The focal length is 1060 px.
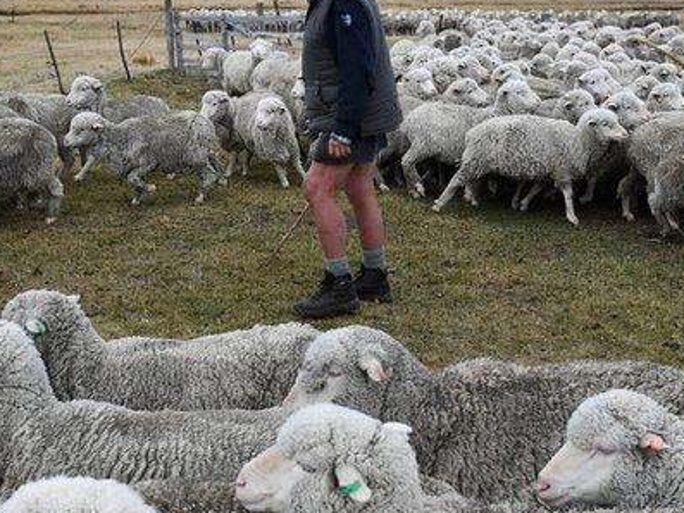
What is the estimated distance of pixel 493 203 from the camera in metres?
13.6

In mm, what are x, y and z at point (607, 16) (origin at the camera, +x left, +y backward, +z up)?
(-9378, -38259, 8532)

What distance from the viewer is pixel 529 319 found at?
29.9 ft

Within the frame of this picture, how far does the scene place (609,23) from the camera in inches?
1419

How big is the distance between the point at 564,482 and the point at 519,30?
25.2 m

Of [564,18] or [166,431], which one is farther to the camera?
[564,18]

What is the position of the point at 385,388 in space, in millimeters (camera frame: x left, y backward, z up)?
(-219, -5507, -681)

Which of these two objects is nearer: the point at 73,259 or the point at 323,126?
the point at 323,126

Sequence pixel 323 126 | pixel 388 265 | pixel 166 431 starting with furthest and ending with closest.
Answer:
pixel 388 265 > pixel 323 126 > pixel 166 431

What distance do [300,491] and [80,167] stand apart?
12.1 metres

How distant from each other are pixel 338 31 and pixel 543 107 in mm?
7054

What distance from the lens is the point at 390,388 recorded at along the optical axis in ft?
18.1

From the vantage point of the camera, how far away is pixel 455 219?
12779mm

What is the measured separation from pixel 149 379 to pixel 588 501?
2569 millimetres

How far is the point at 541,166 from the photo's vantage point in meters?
12.6

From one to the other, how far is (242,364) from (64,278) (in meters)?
4.70

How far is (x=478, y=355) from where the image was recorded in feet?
27.1

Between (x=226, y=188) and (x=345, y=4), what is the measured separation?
6.49 m

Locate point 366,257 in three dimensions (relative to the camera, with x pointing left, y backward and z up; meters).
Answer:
(-0.21, -9.32, -0.01)

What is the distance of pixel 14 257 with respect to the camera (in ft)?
35.9

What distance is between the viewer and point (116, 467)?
4.81 meters

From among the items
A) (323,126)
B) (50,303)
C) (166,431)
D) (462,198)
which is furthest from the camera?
(462,198)

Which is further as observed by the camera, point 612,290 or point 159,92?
point 159,92
